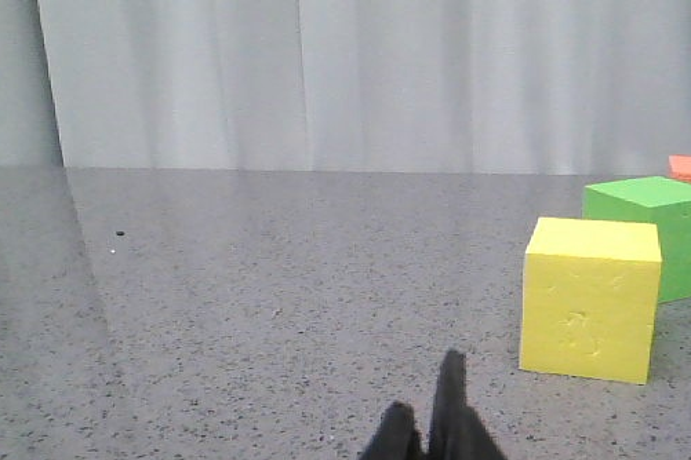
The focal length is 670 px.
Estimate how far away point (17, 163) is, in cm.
80.7
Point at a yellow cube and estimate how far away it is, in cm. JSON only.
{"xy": [592, 272], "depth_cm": 30.4}
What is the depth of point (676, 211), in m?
0.387
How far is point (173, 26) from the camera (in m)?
0.731
